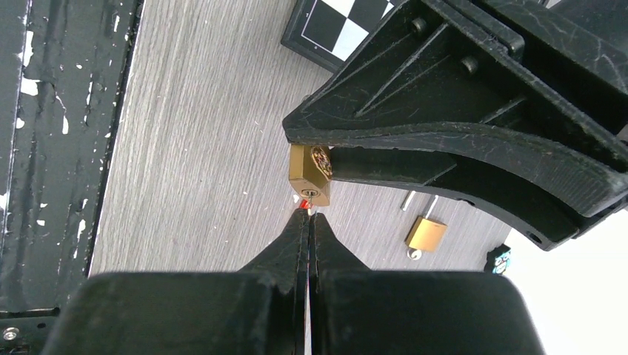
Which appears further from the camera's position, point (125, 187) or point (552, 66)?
point (125, 187)

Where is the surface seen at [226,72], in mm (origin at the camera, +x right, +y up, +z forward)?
(-82, 98, 295)

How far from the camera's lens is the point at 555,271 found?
603 millimetres

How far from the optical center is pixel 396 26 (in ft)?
0.441

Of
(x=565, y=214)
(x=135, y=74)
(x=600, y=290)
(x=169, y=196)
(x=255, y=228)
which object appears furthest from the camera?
(x=600, y=290)

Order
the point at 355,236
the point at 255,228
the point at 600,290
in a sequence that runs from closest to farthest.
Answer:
the point at 255,228 → the point at 355,236 → the point at 600,290

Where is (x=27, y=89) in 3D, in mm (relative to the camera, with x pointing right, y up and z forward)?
(-215, 66, 236)

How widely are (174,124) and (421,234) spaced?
1.254ft

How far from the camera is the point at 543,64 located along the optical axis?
0.349ft

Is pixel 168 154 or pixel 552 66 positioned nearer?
pixel 552 66

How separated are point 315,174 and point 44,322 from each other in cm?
32.2

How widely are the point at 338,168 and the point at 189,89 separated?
0.183 metres

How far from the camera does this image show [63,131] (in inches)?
10.04

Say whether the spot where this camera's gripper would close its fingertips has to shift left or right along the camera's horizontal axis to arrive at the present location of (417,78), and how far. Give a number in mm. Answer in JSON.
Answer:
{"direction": "right", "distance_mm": 44}

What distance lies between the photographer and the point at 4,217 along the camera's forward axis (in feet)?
0.839

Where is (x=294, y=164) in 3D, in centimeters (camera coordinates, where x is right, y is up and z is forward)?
(-1.0, 0.6, 14.7)

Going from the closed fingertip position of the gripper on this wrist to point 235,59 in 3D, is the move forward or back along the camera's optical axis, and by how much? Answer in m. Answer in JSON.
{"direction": "forward", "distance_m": 0.144}

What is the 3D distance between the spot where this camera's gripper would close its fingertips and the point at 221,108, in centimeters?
19.7

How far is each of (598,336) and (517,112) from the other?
66.6 cm

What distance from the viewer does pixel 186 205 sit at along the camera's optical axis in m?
0.325

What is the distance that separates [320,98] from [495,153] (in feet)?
0.250

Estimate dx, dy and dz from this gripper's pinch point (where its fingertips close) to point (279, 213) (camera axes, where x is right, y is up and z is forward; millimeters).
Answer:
(-40, -24, 231)

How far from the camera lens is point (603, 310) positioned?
538mm

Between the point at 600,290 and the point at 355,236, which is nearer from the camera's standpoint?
the point at 355,236

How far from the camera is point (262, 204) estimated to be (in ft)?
1.198

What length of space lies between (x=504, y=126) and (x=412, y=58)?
0.042 meters

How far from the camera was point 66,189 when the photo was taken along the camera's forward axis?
0.271 metres
